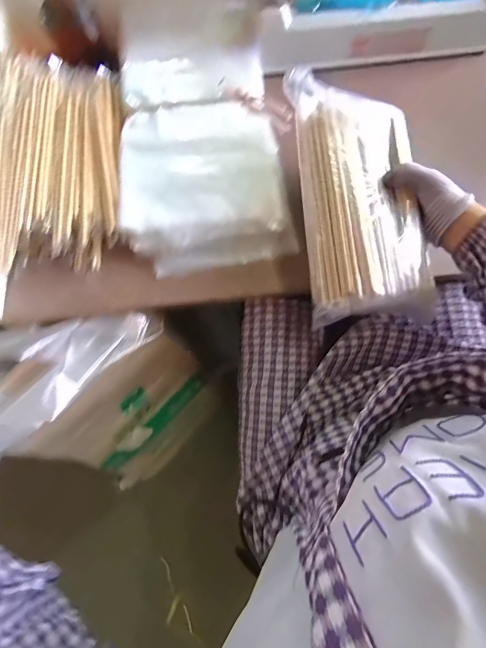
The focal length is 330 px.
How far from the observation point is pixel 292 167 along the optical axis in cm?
46.3

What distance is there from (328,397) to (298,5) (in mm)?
571

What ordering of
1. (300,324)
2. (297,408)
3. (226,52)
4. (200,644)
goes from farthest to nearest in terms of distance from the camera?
1. (200,644)
2. (226,52)
3. (300,324)
4. (297,408)

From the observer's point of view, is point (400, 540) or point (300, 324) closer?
point (400, 540)

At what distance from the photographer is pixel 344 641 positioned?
144 mm

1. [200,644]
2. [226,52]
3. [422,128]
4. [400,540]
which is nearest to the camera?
[400,540]

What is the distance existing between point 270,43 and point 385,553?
0.649m

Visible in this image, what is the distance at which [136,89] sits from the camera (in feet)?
1.626

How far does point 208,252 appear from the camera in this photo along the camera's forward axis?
0.444 metres

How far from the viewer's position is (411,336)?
43.2 centimetres

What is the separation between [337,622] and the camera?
152mm

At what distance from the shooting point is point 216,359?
0.801 metres

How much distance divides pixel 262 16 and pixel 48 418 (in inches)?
24.79

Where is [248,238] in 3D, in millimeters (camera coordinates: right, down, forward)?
(7, -115, 441)

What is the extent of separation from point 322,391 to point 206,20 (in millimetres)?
590

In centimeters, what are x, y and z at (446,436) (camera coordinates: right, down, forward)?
(13.3, 7.3, 21.3)

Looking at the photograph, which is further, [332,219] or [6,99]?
[6,99]

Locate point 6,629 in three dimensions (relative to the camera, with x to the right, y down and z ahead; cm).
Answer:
(-17.5, 22.6, 24.1)

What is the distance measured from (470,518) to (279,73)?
62.6 centimetres

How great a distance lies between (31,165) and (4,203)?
63 millimetres

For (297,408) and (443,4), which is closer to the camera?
(297,408)

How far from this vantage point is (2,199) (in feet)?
1.412

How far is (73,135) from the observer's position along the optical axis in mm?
457
